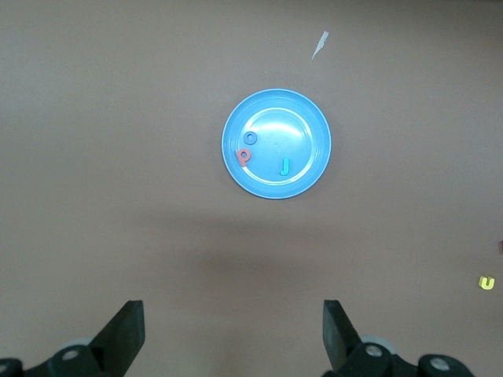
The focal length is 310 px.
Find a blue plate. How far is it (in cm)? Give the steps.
Location: (277, 141)
Edge pixels: (276, 89), (276, 198)
Span in the image = 198 − 89 = 109 px
Real span ≈ 19.7 cm
Depth = focal length × real span / span in the image = 310 × 19.7 / 109 = 56.0 cm
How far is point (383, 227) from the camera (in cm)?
58.8
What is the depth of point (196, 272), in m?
0.605
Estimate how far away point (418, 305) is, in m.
0.606
